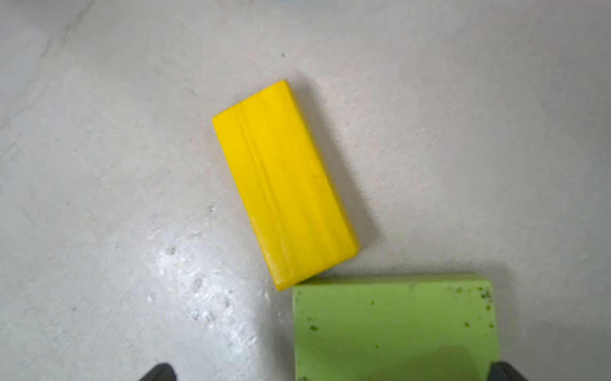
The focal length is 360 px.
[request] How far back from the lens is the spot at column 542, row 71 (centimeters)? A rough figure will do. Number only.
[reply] 12
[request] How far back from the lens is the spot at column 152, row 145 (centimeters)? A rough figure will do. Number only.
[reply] 15
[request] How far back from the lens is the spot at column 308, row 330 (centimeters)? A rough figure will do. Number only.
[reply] 11
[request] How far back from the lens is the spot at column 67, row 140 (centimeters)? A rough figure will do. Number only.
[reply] 15
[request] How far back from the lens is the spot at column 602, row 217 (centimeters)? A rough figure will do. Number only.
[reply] 11
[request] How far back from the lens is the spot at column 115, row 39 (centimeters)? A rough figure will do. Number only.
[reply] 15
